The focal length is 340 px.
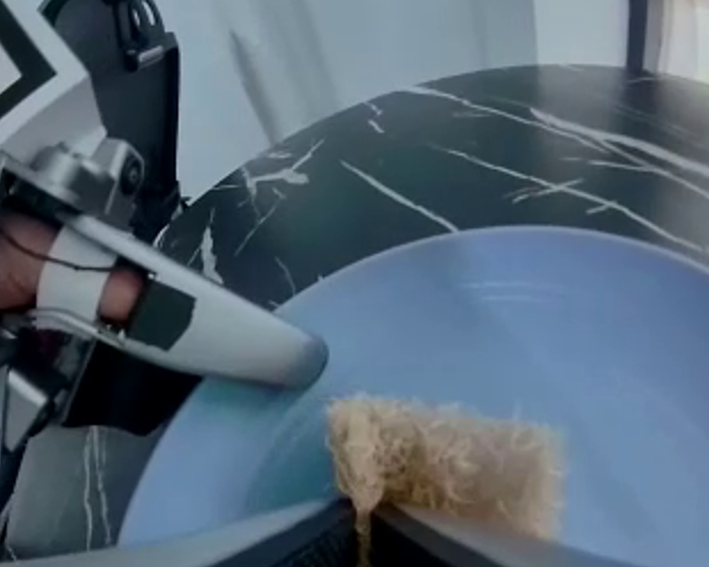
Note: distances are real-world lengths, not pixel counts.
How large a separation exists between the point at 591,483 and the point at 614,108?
331mm

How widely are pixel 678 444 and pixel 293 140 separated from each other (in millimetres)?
437

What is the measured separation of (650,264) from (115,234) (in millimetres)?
182

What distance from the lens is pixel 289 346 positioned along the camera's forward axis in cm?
13.0

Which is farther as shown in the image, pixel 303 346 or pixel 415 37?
pixel 415 37

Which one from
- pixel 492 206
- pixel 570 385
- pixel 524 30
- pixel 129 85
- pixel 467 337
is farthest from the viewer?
pixel 129 85

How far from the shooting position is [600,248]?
11.4cm

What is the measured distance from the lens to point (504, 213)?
0.199 metres

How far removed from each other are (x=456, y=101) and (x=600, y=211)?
23.5 cm

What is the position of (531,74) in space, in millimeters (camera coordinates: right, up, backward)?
(212, 262, -367)

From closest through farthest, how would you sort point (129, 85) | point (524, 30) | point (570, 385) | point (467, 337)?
point (570, 385) < point (467, 337) < point (524, 30) < point (129, 85)

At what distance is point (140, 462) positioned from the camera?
5.98 inches

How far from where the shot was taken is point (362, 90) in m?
0.880

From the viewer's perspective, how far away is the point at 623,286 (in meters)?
0.110

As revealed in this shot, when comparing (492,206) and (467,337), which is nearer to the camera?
(467,337)

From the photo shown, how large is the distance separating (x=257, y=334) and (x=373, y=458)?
2.32 inches

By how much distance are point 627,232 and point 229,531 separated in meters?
0.223

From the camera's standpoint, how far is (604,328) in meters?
0.114

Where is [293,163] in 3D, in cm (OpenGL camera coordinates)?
(-6.3, 12.6, -35.4)

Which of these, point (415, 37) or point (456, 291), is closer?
point (456, 291)

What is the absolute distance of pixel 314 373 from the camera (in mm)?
143

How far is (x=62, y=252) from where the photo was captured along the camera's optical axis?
91mm

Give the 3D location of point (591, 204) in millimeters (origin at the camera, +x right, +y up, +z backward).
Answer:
(141, 51, -182)
